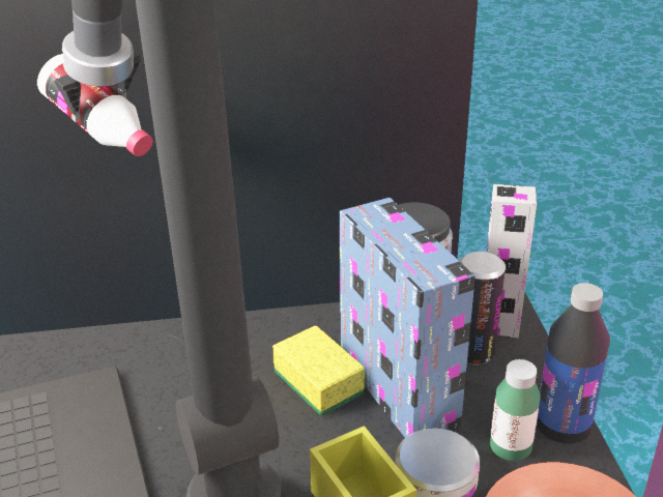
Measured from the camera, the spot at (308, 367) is 39.4 inches away.
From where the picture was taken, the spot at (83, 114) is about 42.9 inches away.
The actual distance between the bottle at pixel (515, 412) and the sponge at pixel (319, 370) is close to 8.9 inches.
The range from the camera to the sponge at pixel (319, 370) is 39.2 inches.
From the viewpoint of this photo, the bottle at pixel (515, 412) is 35.2 inches away.
